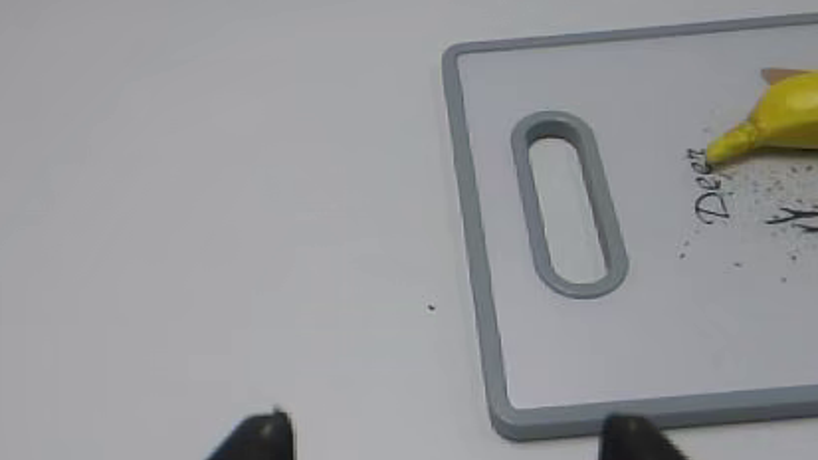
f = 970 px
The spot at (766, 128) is 2.3 cm above the table.
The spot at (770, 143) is 1.6 cm above the table.
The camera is 33.9 cm above the table.
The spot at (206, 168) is 0.0 cm above the table.
